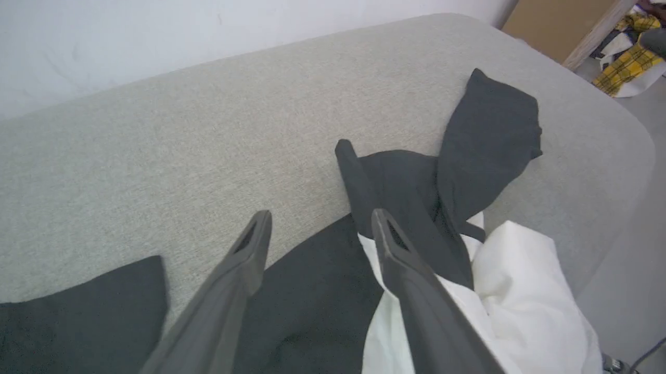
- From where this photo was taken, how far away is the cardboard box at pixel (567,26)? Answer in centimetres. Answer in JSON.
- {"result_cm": 73.2}
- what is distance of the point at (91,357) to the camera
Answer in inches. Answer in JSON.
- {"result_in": 6.0}
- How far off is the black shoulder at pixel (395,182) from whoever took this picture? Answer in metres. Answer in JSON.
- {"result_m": 0.233}
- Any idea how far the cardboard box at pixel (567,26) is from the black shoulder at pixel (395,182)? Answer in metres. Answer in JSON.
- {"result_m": 0.957}
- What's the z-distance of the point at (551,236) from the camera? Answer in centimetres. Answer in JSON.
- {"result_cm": 24.9}
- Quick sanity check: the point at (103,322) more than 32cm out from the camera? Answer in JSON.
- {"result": false}
